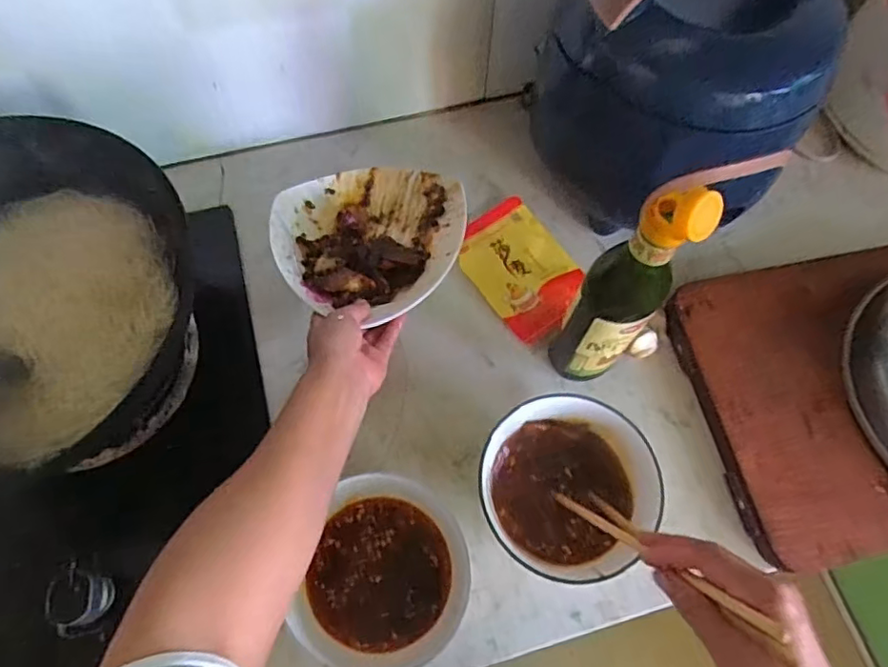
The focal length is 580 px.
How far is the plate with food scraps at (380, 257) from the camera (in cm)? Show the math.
Endpoints: (269, 240), (464, 240)
Actual span ~ 19.6 cm
Span in the image = 464 - 269 = 195 px
Depth = focal length * actual span / span in the image = 580 * 19.6 / 195 = 58.3 cm
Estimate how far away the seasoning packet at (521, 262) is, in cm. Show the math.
Endpoints: (471, 221), (561, 325)
Actual span ~ 14.4 cm
Span in the image = sqrt((561 - 471)**2 + (325 - 221)**2) = 138 px
Depth = focal length * actual span / span in the image = 580 * 14.4 / 138 = 60.5 cm
